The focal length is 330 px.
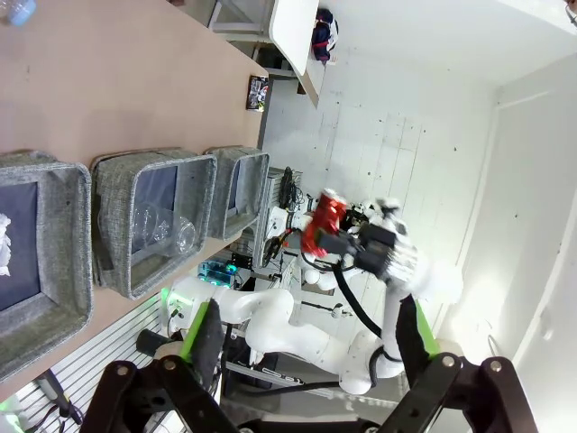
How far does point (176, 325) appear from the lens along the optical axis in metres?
1.042

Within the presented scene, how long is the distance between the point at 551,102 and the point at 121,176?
2783 mm

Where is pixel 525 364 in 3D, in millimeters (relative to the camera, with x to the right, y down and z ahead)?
(1671, 1025, 1744)

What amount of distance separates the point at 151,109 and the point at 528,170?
9.104 ft

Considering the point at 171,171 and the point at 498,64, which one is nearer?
the point at 171,171

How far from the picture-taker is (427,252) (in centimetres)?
348.9

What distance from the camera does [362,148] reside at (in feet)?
11.150

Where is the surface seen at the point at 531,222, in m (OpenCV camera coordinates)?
(1.878, 0.010, 2.073)

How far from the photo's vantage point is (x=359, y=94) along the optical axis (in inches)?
128.60

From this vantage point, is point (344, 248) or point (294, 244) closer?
point (344, 248)

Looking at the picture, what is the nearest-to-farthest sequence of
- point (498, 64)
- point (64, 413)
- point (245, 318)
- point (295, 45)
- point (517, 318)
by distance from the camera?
point (64, 413), point (245, 318), point (295, 45), point (517, 318), point (498, 64)

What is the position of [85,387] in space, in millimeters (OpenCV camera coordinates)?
(-525, 425, 643)

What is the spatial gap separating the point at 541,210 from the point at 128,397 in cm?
268.2

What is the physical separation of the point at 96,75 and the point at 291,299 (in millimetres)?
881

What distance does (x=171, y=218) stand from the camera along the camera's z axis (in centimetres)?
62.3

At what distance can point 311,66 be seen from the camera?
2258 millimetres

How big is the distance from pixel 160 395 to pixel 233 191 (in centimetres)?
92.6

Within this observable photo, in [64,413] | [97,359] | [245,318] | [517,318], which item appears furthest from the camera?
[517,318]

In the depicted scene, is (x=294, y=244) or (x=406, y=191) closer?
(x=294, y=244)

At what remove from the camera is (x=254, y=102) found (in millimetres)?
945

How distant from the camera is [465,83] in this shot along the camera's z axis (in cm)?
294.3

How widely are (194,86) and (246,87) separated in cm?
29.9

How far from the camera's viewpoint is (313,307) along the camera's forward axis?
3.867 meters
